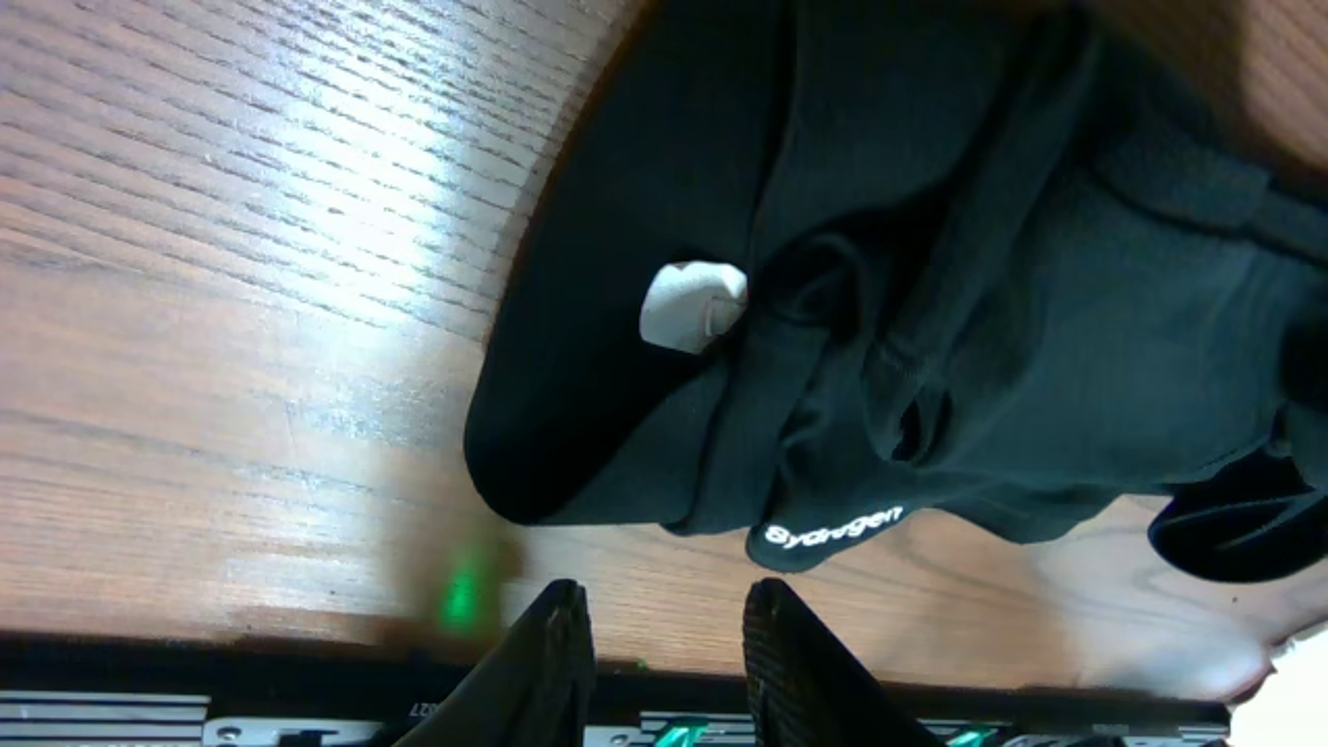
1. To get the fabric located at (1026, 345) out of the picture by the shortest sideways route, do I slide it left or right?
Right.
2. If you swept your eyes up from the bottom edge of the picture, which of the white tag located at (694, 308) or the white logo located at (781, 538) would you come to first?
The white logo.
